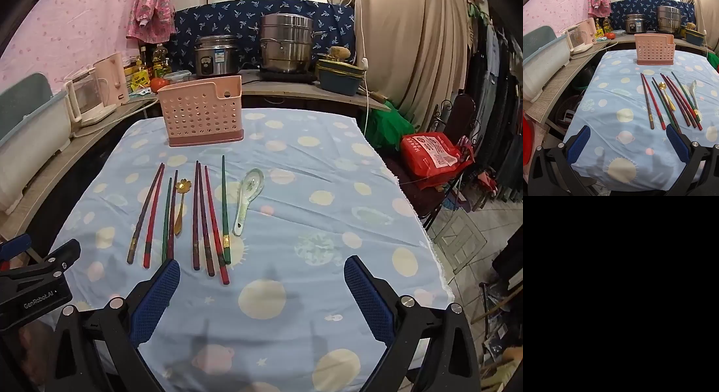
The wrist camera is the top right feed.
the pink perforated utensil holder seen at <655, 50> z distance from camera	35 cm
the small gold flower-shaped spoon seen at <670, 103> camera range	24 cm
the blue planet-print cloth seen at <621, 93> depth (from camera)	31 cm
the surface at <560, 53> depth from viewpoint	37 cm
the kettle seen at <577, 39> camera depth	52 cm
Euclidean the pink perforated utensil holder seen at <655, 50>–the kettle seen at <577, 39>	54 cm
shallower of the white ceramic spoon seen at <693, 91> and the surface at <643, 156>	the surface at <643, 156>
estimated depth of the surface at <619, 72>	40 cm
